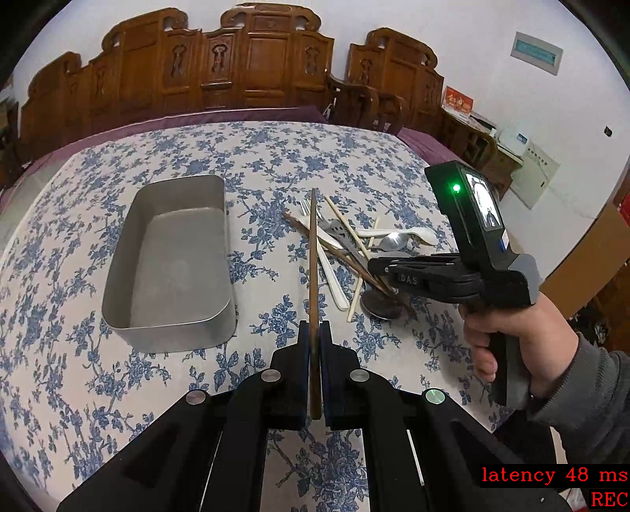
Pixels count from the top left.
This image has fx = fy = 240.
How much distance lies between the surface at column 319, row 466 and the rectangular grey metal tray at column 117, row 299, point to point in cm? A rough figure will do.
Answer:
24 cm.
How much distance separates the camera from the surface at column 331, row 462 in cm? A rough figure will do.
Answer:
15 cm.
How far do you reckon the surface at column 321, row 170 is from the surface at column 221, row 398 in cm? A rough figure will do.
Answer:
44 cm.
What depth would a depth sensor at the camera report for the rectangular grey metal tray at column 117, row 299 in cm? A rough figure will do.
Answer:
18 cm.
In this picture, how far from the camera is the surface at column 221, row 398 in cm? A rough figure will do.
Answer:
7 cm.
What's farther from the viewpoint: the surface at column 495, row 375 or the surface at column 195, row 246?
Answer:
The surface at column 195, row 246.
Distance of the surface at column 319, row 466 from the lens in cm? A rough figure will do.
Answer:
15 cm.
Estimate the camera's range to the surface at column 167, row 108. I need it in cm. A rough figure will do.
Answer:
87 cm.
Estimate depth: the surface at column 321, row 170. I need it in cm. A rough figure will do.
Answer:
44 cm.
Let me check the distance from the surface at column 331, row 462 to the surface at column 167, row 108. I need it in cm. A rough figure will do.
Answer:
144 cm.
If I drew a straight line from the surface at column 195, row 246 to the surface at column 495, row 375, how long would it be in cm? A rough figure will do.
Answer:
34 cm.
